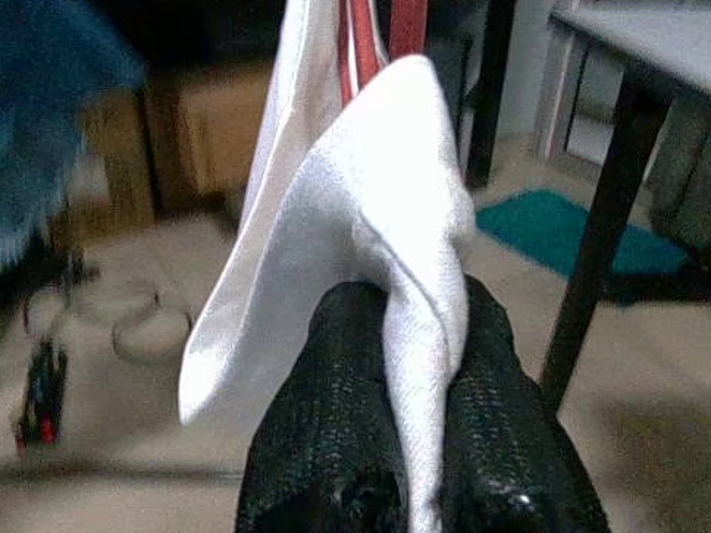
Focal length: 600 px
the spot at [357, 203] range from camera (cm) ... 7.9
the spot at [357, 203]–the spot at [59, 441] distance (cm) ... 108.7
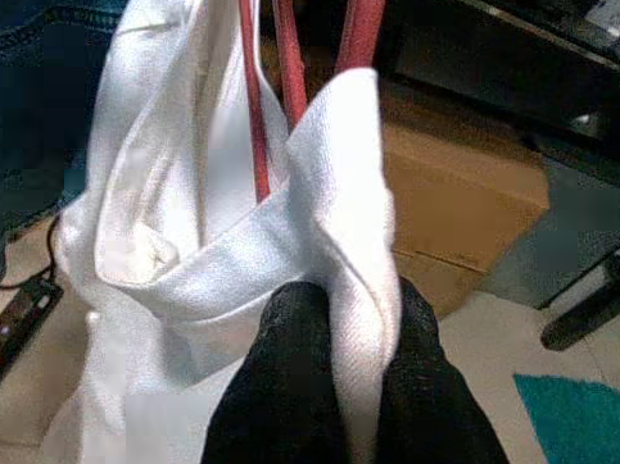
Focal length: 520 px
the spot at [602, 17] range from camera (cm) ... 80.6
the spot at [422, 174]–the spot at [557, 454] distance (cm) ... 69.2
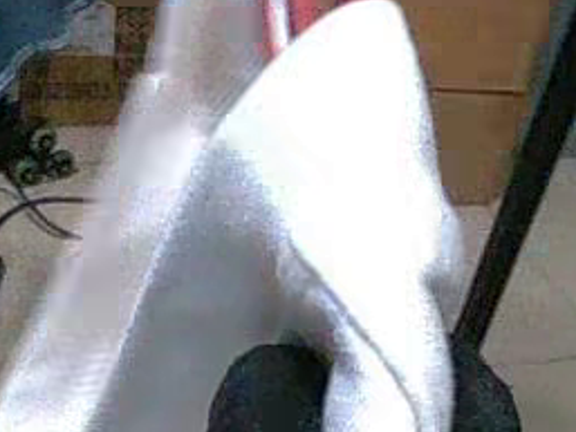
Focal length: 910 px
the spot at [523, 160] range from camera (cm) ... 58.3
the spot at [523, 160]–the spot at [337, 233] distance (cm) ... 52.9
